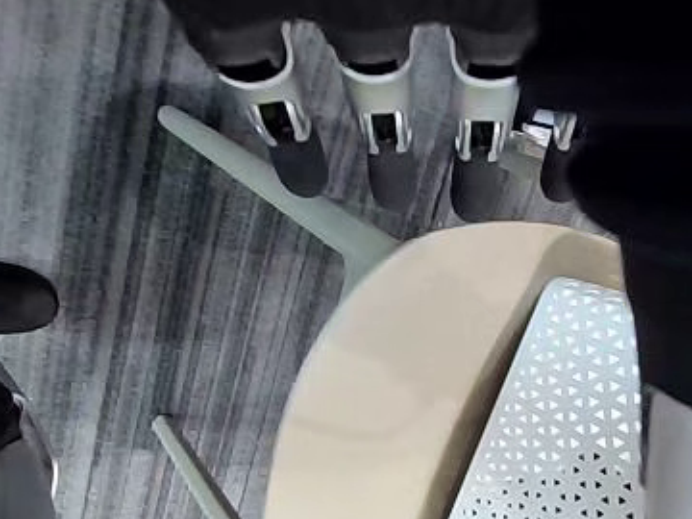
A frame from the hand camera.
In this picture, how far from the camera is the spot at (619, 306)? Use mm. 306 mm
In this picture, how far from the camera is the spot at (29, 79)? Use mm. 580 mm
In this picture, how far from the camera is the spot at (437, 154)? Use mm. 770 mm
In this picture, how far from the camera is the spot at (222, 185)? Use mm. 666 mm
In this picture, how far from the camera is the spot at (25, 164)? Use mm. 593 mm
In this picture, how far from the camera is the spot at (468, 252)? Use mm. 300 mm
